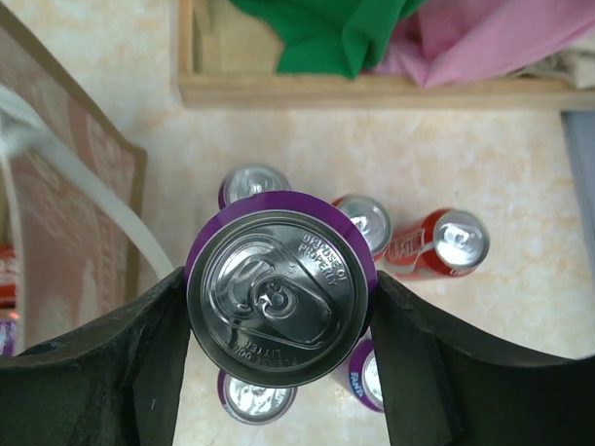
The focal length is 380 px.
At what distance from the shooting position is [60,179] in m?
0.214

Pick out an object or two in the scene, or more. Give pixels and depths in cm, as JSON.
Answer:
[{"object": "purple can", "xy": [278, 301], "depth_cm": 12.4}]

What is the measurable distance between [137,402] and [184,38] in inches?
15.94

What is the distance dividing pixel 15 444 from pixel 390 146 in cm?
46.4

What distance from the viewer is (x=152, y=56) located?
454 mm

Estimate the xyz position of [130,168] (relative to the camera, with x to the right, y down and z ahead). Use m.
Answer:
(-0.179, -0.058, 0.406)

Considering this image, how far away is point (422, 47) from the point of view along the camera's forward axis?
42.5 cm

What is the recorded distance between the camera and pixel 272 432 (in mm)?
388

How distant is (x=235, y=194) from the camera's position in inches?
12.53

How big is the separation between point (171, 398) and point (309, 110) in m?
0.402

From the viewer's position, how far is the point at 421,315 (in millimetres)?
103

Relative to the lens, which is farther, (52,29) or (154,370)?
(52,29)

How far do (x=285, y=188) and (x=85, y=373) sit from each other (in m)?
0.265

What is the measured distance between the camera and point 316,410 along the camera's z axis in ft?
1.307

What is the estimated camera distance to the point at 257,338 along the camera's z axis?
4.92 inches

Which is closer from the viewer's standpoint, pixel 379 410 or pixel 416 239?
pixel 379 410

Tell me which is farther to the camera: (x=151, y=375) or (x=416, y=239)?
(x=416, y=239)

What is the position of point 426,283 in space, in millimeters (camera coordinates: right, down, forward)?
(150, 71, 444)
